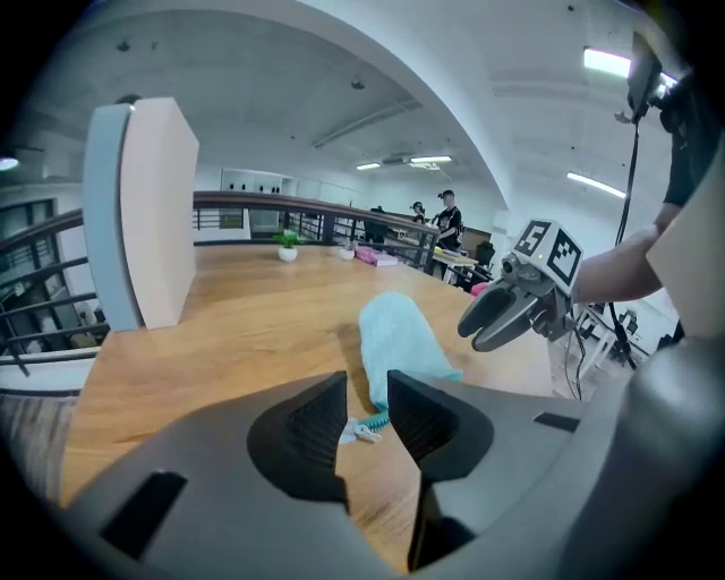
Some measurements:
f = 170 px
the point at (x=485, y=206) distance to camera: 382.9 centimetres
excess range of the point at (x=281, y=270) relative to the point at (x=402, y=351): 25.3 centimetres
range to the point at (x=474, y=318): 23.1 centimetres
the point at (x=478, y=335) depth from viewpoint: 19.2 centimetres
